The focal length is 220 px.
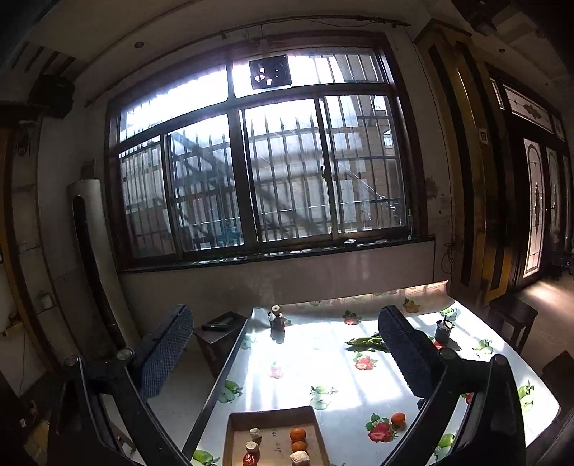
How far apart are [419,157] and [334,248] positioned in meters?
0.926

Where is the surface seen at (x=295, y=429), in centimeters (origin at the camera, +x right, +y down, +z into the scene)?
(2.0, 41.3, 35.4)

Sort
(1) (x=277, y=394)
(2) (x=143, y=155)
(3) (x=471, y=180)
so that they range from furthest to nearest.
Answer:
(2) (x=143, y=155), (3) (x=471, y=180), (1) (x=277, y=394)

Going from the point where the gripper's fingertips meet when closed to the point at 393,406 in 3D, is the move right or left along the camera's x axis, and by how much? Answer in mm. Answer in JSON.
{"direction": "right", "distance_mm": 263}

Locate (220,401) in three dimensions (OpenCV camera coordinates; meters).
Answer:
(-0.175, 0.424, 0.452)

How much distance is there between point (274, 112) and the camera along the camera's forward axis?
4.763 feet

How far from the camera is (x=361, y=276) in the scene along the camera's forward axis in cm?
147.5

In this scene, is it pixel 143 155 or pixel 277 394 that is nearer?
pixel 277 394

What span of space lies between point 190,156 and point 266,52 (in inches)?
42.61

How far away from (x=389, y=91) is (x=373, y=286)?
1.514 m

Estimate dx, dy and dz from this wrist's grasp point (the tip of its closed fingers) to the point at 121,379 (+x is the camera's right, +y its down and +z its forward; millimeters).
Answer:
(-56, 12, -83)

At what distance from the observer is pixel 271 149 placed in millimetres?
1511

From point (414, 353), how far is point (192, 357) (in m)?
2.108

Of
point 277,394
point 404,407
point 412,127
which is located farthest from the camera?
point 412,127

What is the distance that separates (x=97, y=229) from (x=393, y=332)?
1.999m

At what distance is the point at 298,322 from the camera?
860mm

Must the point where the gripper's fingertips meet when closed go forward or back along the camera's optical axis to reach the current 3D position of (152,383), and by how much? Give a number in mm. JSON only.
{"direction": "back", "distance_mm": 68}

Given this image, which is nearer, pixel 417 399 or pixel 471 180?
pixel 417 399

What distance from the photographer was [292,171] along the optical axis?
1.532m

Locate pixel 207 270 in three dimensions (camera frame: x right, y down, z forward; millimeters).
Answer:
(-577, 213, 1543)

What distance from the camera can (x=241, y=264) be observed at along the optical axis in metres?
1.518

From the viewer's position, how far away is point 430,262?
143.0 centimetres

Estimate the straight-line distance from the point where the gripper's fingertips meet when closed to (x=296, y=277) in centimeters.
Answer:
139.5

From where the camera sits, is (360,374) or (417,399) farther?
(360,374)

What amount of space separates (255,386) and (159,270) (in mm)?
1409

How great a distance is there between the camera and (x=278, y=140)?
149.4 centimetres

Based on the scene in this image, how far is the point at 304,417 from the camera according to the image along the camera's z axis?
404mm
